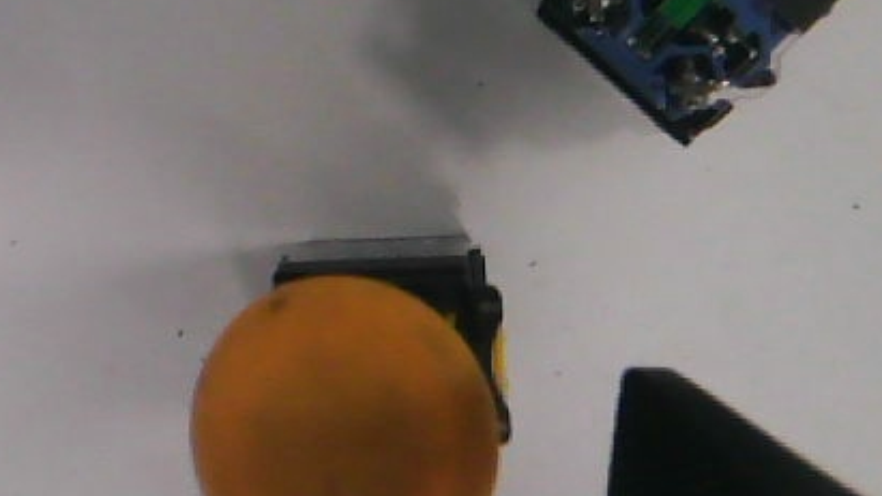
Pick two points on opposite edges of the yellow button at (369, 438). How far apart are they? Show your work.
Physical span: about 3.9 cm
Endpoints: (194, 438), (496, 438)
Apparent span = 496 - 194 = 302 px
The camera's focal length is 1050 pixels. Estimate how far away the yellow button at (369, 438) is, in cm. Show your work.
Depth = focal length * physical span / apparent span = 1050 * 3.9 / 302 = 13.6 cm
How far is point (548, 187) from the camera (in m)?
0.200
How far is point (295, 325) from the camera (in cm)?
13.5
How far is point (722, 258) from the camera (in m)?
0.197
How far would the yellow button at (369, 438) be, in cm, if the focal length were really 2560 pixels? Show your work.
Depth = focal length * physical span / apparent span = 2560 * 3.9 / 302 = 33.1 cm
